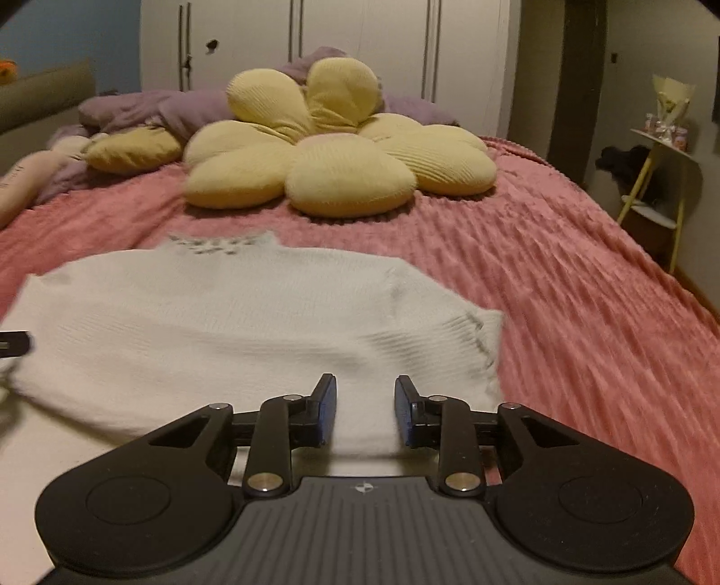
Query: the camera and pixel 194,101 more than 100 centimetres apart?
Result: nope
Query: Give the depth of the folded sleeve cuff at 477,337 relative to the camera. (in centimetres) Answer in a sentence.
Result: Looking through the camera, the folded sleeve cuff at 477,337 is about 18.1 centimetres away.
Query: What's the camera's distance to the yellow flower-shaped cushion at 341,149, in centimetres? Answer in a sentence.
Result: The estimated depth of the yellow flower-shaped cushion at 341,149 from the camera is 38.7 centimetres.
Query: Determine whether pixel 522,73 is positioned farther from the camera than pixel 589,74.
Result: yep
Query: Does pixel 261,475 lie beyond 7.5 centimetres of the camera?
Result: nope
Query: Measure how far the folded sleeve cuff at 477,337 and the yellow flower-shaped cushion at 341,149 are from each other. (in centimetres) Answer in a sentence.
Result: The folded sleeve cuff at 477,337 and the yellow flower-shaped cushion at 341,149 are 30.9 centimetres apart.
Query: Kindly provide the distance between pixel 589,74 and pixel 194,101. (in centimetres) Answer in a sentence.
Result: A string stretched from pixel 589,74 to pixel 194,101 would measure 330.5 centimetres.
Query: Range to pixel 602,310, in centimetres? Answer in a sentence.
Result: Measured from the camera, pixel 602,310 is 23.2 centimetres away.
